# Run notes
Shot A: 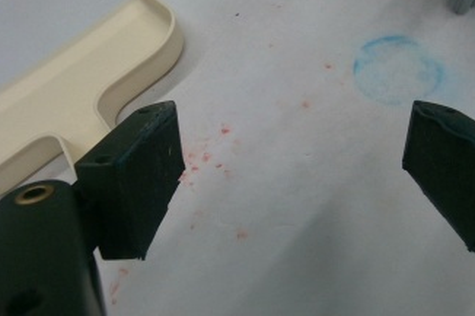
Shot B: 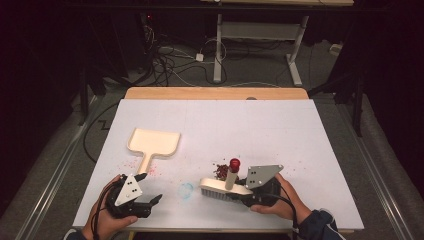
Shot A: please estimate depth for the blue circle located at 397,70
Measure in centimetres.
17.1

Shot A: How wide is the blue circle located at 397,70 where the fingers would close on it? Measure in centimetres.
4.1

